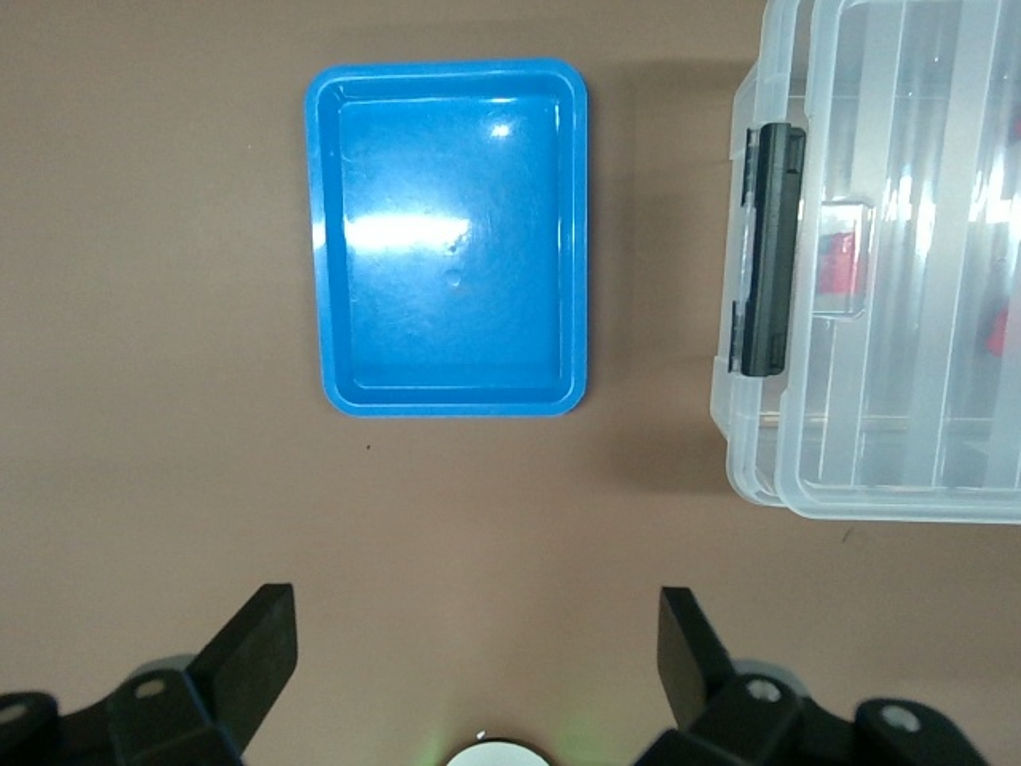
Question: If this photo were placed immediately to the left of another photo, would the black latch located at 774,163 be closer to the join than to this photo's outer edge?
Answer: Yes.

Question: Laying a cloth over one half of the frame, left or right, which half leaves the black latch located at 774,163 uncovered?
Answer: Left.

